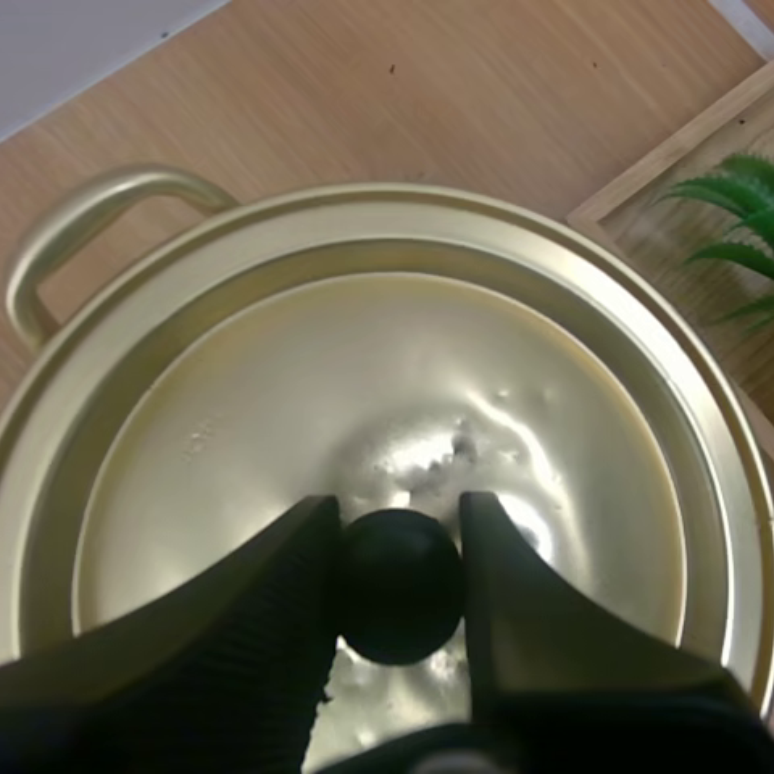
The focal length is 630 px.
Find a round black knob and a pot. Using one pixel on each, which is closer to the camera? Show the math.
Round black knob: at (387, 632), depth ~ 11.7 cm
Pot: at (373, 345), depth ~ 14.2 cm
Comparison: 11.7 < 14.2
Closer to the camera: round black knob
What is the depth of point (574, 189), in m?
0.236
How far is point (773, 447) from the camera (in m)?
0.199
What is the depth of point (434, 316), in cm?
14.4
